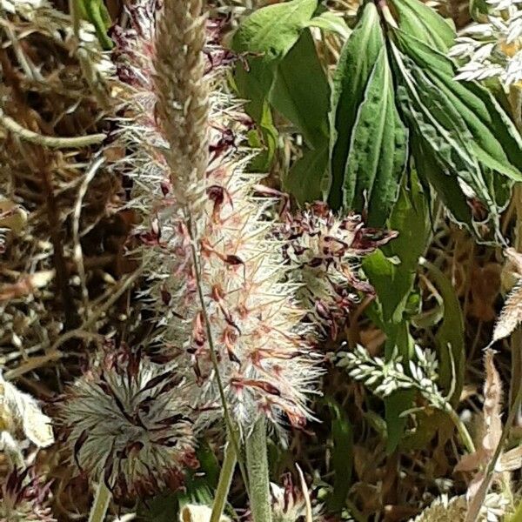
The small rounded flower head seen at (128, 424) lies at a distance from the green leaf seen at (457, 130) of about 7.4 cm.
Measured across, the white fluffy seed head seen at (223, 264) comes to 2.0 cm.
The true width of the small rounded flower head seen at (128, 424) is 2.2 cm.
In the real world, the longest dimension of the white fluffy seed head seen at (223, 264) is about 5.9 cm.
